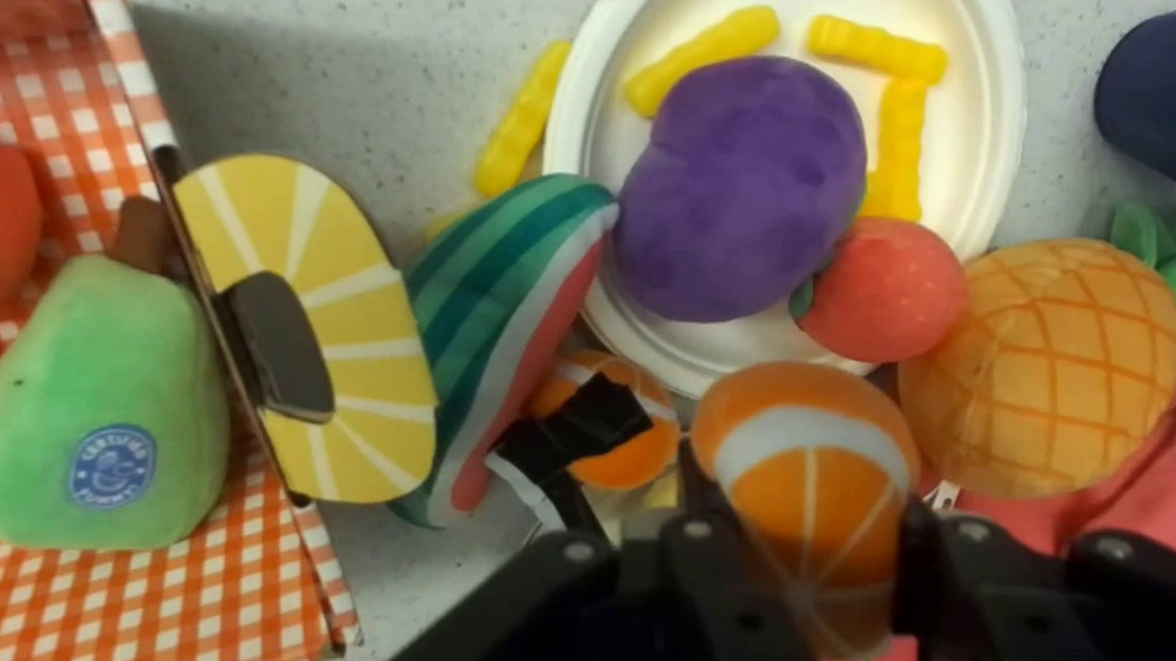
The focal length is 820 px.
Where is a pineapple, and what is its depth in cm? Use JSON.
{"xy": [1043, 369], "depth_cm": 26.2}
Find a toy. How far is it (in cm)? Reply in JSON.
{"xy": [810, 436], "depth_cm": 14.5}
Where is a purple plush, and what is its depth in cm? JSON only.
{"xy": [740, 189], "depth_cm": 23.1}
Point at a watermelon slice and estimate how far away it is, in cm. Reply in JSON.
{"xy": [508, 334], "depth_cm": 23.1}
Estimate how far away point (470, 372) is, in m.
0.231
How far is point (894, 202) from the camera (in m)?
0.302
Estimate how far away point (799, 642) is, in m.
0.094
